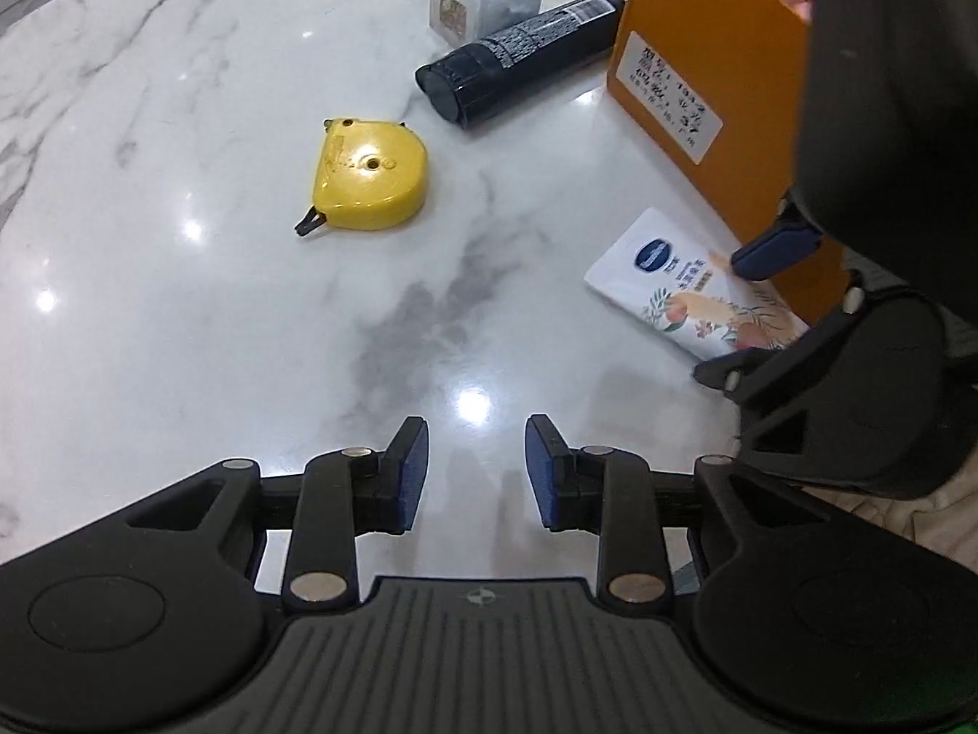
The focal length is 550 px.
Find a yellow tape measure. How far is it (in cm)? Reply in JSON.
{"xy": [369, 175], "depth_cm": 23.3}
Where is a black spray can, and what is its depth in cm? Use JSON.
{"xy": [522, 58], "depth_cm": 25.7}
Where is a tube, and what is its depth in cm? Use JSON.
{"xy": [682, 287], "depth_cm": 22.4}
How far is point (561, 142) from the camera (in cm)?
27.2
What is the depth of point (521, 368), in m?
0.221
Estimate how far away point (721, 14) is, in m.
0.190
